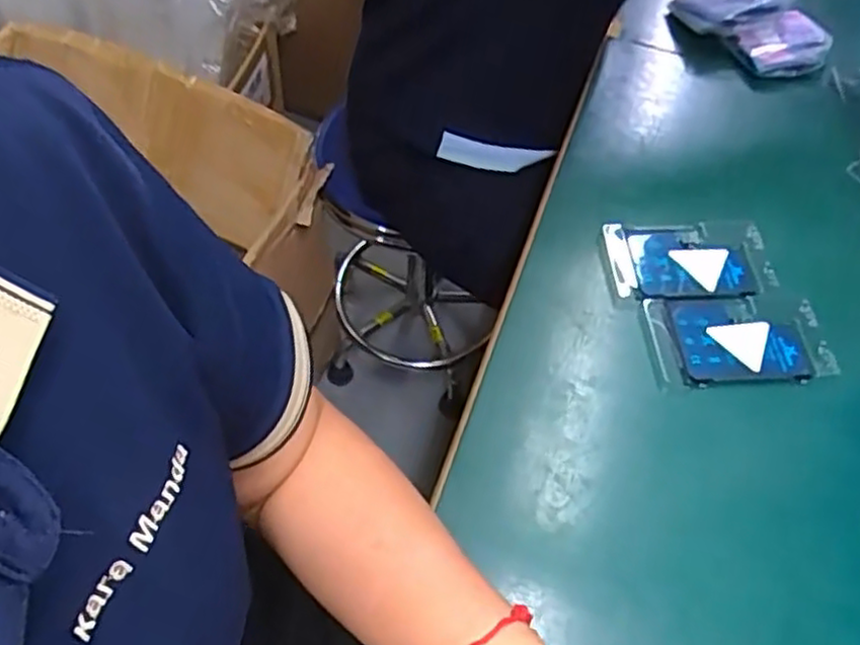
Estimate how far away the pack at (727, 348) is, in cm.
52.5
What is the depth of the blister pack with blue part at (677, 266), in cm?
56.3
